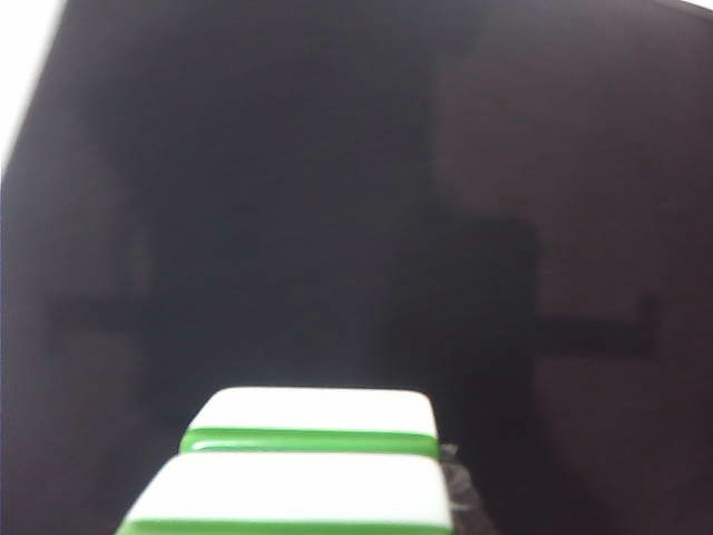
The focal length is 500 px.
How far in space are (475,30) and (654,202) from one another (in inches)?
2.87

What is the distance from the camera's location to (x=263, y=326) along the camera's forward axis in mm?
159

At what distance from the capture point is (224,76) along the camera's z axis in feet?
0.513

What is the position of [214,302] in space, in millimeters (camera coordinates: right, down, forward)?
(-48, 11, 160)

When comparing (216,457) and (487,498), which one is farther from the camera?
(487,498)

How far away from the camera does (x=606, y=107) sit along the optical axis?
0.486 ft

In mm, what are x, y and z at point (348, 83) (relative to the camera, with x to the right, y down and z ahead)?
(-5, -56, 154)

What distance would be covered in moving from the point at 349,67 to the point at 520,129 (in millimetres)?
55

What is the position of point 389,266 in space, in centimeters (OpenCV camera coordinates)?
(0.7, -0.1, 15.5)

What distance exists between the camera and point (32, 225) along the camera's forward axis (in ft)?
0.534

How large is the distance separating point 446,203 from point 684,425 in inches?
3.85

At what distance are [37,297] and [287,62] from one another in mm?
110

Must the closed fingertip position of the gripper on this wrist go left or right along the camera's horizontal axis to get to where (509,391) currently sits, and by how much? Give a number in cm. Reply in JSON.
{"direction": "right", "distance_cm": 5.3}

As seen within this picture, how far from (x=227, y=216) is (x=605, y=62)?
121 millimetres

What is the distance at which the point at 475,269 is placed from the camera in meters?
0.153

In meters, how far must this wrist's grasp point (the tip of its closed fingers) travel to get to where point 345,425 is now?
0.016

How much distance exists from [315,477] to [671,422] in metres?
0.129

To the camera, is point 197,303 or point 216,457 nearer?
point 216,457

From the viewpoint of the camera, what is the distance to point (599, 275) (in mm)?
151

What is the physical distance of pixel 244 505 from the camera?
6.4 centimetres

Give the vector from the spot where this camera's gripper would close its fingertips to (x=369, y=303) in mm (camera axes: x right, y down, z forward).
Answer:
(10, -27, 61)

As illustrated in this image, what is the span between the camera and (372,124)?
154mm

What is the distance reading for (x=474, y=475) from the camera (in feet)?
0.513

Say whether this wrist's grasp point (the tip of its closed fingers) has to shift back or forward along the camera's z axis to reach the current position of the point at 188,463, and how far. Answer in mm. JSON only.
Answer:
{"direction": "back", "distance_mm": 23}
